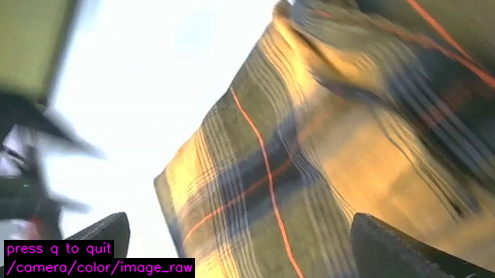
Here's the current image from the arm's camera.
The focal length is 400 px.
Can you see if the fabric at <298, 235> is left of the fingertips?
no

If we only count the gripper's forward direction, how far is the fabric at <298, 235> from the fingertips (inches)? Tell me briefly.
Roughly 1.5 in ahead of the tips.

